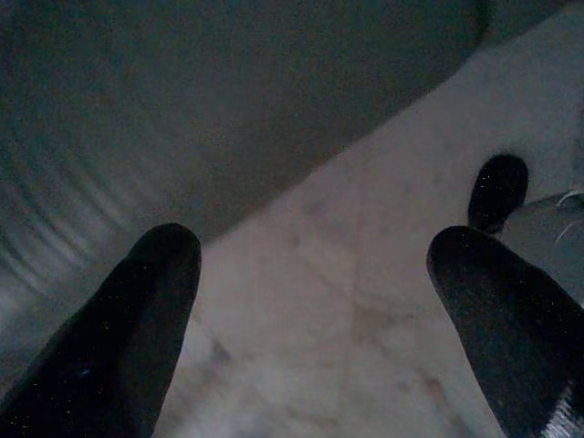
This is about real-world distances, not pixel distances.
[INFO] the point at column 122, row 352 distance from the point at column 58, row 333: 1.3 centimetres
[INFO] the point at column 503, row 109 distance from the point at column 140, row 278: 64.5 centimetres
[INFO] the point at column 495, row 131 distance from the point at column 554, row 184: 11.8 centimetres
[INFO] the point at column 58, row 333 depth estimate: 6.2 centimetres
[INFO] depth at the point at column 495, row 131: 58.2 centimetres
[INFO] the point at column 364, row 388 z distance from camera: 70.2 centimetres
[INFO] distance camera to the point at column 554, row 184: 56.5 centimetres
[INFO] the point at column 503, row 109 z distance from camera: 58.0 centimetres
